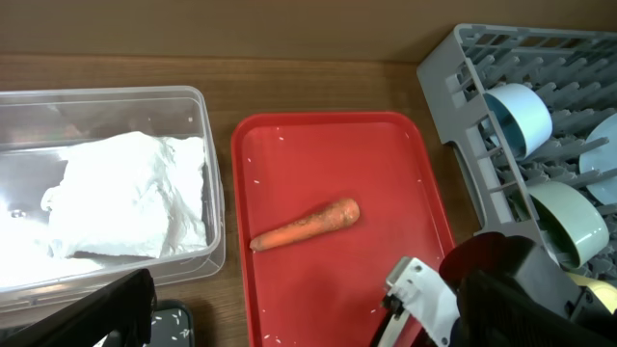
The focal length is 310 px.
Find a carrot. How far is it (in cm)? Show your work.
Pixel: (339, 215)
Edge pixels: (260, 250), (358, 206)
Apparent span = sqrt((358 - 260)**2 + (250 - 206)**2) = 107 px
Physical span ~ 13.5 cm
Distance from the camera = focal length * physical span / apparent span = 310 * 13.5 / 107 = 39.1 cm
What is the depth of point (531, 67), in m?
0.59
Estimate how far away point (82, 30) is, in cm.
40.4
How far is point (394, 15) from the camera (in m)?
0.46
